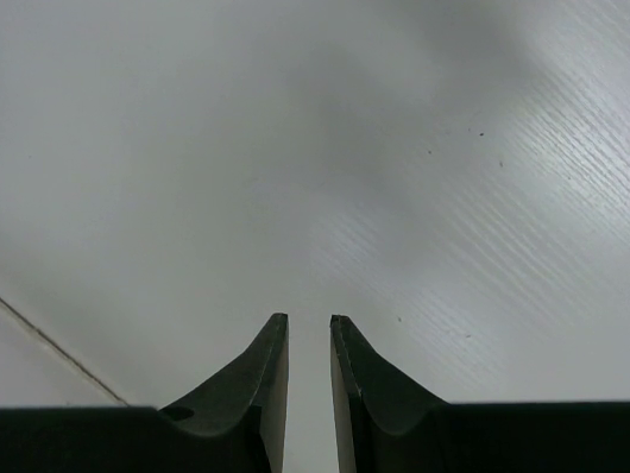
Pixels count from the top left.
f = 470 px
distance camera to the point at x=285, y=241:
0.287m.
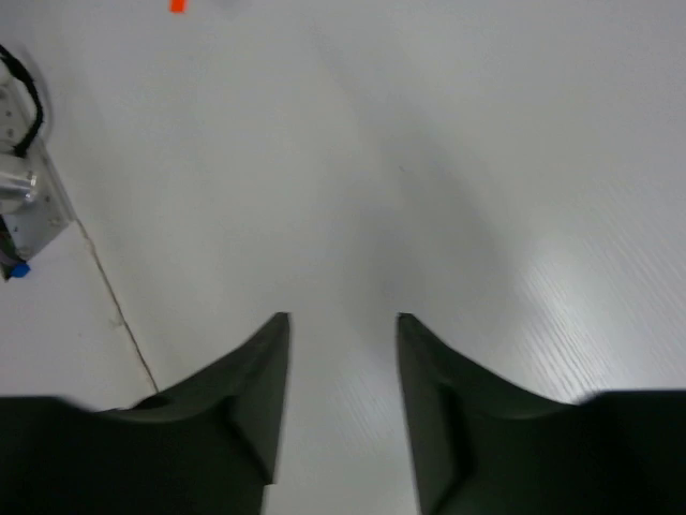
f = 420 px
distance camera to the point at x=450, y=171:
0.328m.
